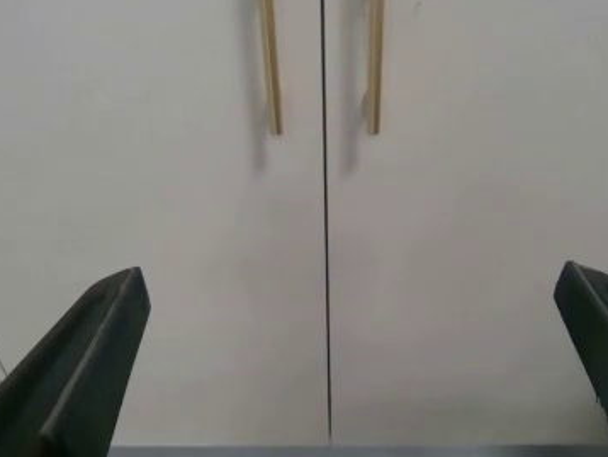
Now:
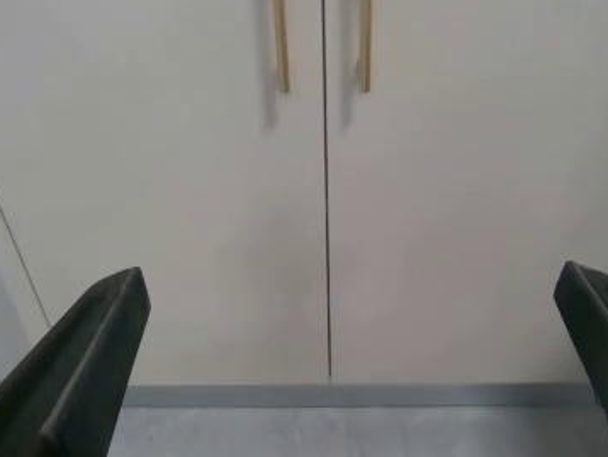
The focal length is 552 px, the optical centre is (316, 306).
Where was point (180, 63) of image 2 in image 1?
[150, 98]
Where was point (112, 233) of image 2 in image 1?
[78, 288]
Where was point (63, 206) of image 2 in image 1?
[19, 258]
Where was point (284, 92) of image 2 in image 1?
[275, 132]
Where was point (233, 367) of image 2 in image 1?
[221, 429]
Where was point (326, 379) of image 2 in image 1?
[326, 439]
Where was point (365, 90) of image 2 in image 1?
[374, 131]
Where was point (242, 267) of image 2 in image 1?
[228, 325]
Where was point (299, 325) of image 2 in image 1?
[295, 386]
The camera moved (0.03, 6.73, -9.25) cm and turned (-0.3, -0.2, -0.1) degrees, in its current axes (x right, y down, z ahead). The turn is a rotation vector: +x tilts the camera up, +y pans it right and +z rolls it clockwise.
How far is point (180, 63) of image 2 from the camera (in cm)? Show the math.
In image 1: (150, 98)
Lens distortion: small
With the camera's turn undone = (150, 98) rotated by (0.3, 0.2, 0.1) degrees = (152, 95)
Parallax in y = 95 - 63 = 32 px
Pixels from centre = 95 - 306 = -211 px
Depth = (focal length * move down - pixels from centre * move ahead) / parallax = (552 * 6.73 - (-211) * (-9.25)) / 32 = (3714.96 - 1951.75) / 32 = 1763.21 / 32 = 55.1 cm
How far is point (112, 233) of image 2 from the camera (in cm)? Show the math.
In image 1: (78, 288)
Lens distortion: small
With the camera's turn undone = (78, 288) rotated by (0.3, 0.2, 0.1) degrees = (80, 285)
Parallax in y = 285 - 233 = 52 px
Pixels from centre = 285 - 306 = -21 px
Depth = (focal length * move down - pixels from centre * move ahead) / parallax = (552 * 6.73 - (-21) * (-9.25)) / 52 = (3714.96 - 194.25) / 52 = 3520.71 / 52 = 67.7 cm
